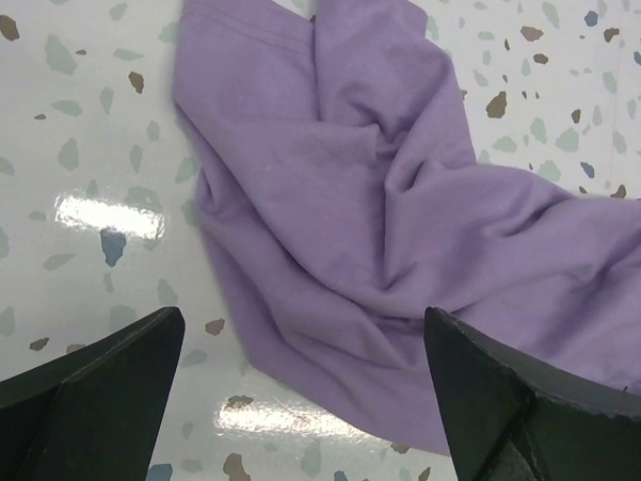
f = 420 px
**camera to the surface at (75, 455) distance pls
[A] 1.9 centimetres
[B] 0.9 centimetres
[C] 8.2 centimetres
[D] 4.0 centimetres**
C

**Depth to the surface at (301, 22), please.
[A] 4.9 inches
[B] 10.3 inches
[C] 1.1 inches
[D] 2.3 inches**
B

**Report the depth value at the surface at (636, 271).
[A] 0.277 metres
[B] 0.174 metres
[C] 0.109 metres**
A

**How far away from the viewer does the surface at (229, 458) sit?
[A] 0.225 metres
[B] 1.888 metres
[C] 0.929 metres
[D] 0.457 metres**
A

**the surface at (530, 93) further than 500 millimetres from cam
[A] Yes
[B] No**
B

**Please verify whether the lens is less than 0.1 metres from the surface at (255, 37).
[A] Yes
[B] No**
B

